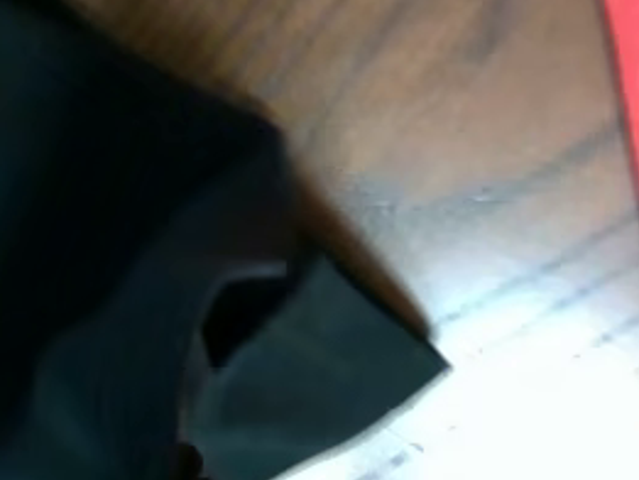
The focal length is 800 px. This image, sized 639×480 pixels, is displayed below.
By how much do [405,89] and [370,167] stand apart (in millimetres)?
23

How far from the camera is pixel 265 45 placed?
0.705 feet

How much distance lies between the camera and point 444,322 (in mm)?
241

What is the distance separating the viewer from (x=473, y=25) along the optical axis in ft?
0.709

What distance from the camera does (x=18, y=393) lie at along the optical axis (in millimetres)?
243

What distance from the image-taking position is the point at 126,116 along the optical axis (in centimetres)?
21.9

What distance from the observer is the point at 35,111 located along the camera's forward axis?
217 millimetres

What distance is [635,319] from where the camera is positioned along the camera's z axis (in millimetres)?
243

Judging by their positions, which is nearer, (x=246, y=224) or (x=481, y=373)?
(x=246, y=224)

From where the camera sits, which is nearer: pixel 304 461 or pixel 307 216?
pixel 307 216

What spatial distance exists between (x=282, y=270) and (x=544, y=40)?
0.090 m

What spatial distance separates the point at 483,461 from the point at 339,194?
0.096m

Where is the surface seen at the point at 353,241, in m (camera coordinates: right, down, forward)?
(0.009, 0.000, 0.233)

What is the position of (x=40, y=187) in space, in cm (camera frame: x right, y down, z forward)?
(-8.2, -1.6, 22.4)

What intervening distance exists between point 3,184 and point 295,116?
0.087 m

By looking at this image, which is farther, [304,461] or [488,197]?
[304,461]

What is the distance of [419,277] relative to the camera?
237 millimetres

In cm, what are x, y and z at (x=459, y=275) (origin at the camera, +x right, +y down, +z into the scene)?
(3.8, 1.0, 23.7)

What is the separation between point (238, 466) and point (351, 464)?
0.035m

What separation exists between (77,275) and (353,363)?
0.087m

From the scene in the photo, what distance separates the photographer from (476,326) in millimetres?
242
